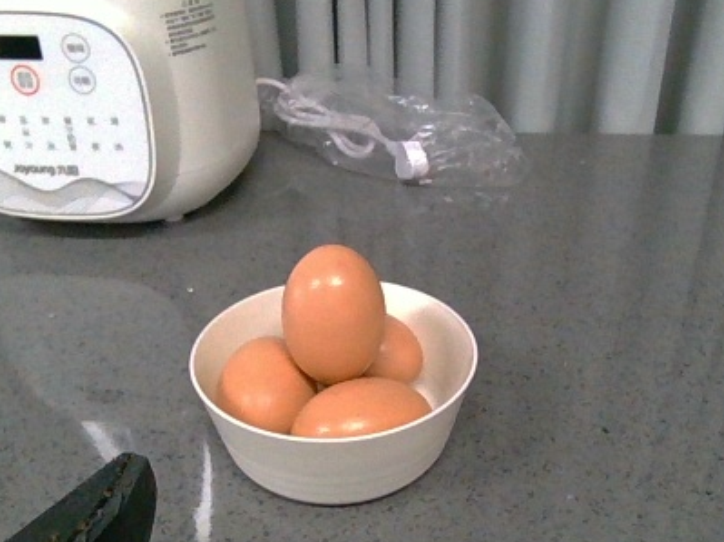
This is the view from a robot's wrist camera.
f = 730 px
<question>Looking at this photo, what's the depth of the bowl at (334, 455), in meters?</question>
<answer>The camera is 0.259 m from the bowl at (334, 455).</answer>
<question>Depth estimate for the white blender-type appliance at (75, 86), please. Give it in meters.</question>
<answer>0.452 m or so.</answer>
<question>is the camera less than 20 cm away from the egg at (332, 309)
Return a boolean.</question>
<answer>False</answer>
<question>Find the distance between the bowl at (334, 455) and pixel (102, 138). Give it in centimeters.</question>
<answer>Roughly 30.0 cm.</answer>
